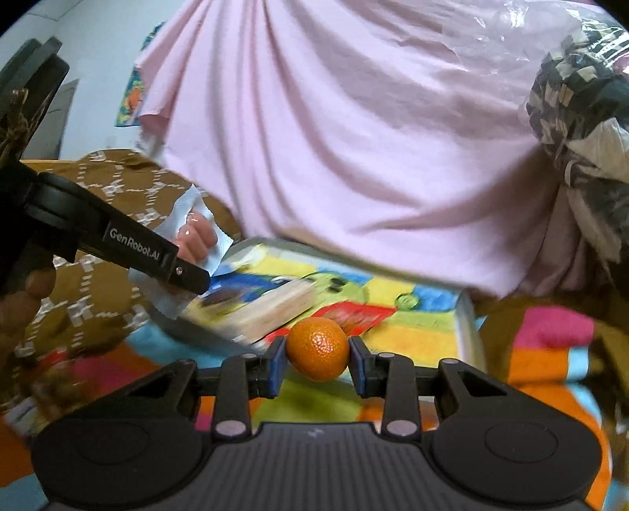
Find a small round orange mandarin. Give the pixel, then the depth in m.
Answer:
(317,343), 0.126 m

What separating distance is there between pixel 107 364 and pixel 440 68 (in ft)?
2.173

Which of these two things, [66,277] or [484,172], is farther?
[484,172]

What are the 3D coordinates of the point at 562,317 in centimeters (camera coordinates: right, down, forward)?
(24.7, 4.3, 21.3)

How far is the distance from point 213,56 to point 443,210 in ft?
1.780

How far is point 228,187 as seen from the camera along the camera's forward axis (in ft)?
1.604

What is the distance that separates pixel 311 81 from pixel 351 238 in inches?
11.70

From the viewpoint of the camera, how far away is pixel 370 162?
43.5 centimetres

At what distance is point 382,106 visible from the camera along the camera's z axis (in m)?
0.428

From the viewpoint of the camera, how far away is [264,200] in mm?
477

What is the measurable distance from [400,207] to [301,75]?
301mm

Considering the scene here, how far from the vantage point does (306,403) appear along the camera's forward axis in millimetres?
230

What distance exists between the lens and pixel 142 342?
291mm

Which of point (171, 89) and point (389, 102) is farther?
point (171, 89)

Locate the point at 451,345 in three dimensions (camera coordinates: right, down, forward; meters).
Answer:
(0.162, 0.086, 0.318)

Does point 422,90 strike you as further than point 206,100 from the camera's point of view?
No

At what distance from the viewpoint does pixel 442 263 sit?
0.410m

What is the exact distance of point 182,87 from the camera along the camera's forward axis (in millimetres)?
480
